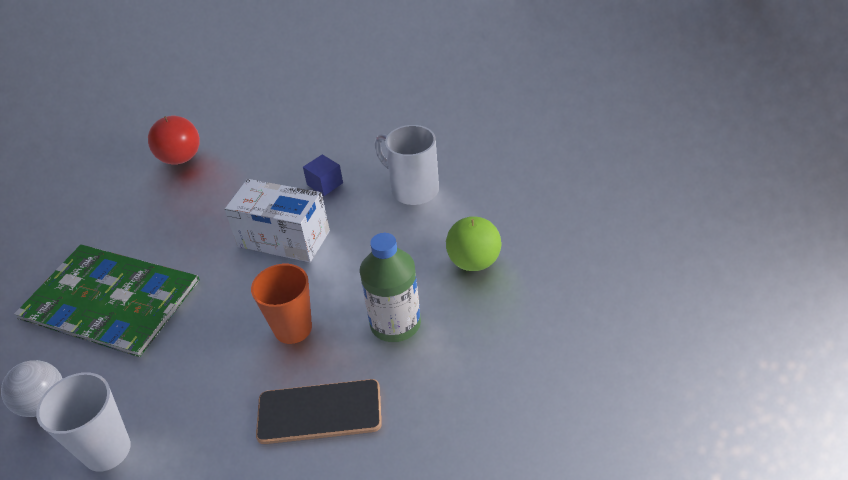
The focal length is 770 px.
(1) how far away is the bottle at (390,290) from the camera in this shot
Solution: Looks like 90.5cm.
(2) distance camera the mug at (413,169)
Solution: The depth is 110.6cm.
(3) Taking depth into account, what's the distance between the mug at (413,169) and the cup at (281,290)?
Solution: Approximately 26.4cm.
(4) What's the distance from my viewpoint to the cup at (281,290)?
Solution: Its depth is about 98.7cm.
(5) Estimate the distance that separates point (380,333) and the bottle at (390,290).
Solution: I'd say 8.8cm.
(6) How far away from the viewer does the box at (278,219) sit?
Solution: It's about 104.0cm away.
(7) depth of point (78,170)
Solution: I'd estimate 127.2cm.
